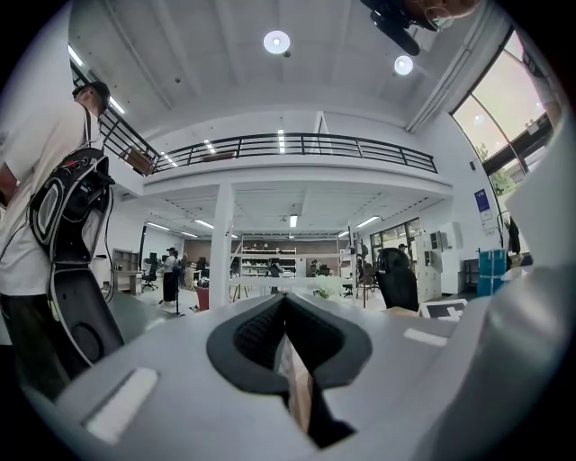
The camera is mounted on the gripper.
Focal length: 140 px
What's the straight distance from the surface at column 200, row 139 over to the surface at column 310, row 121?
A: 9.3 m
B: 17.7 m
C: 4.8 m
C
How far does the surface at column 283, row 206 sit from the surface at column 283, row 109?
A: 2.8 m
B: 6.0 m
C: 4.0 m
A
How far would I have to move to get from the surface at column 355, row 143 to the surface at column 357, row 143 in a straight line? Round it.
0.1 m
